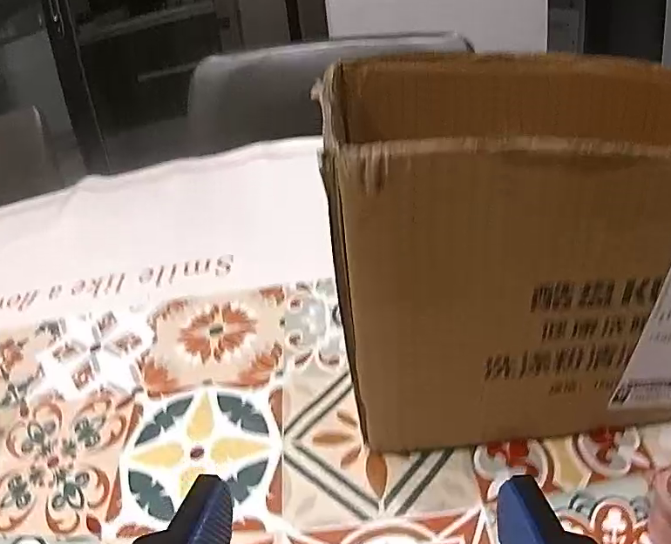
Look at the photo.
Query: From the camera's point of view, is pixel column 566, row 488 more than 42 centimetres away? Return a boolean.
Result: false
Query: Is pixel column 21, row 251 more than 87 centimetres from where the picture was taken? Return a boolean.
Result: false
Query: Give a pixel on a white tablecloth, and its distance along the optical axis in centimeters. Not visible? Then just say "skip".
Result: column 214, row 446, 26 centimetres
